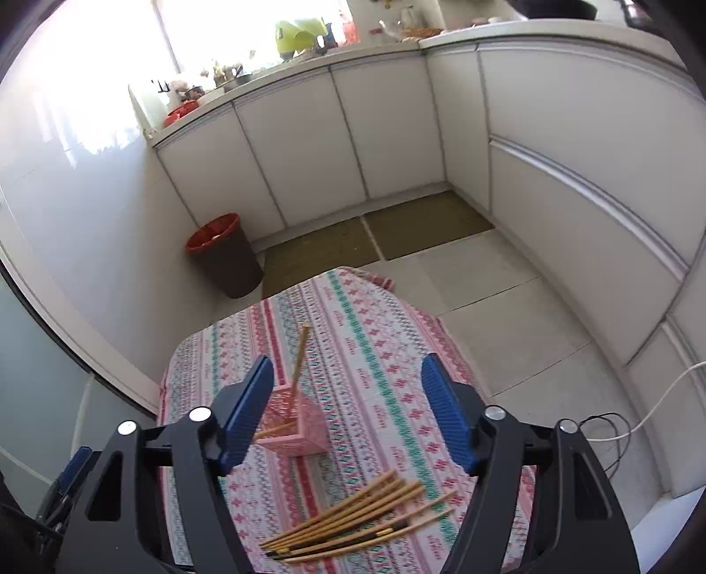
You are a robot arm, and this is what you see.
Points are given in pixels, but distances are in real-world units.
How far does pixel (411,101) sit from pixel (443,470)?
Around 1215 millimetres.
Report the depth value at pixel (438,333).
Around 448 millimetres.
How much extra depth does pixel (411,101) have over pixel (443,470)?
Around 630 millimetres.
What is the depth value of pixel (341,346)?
Around 476 millimetres.
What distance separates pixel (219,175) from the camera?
Around 997 millimetres.
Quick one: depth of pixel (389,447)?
Around 329 millimetres.
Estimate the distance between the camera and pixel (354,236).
Around 1193 millimetres.
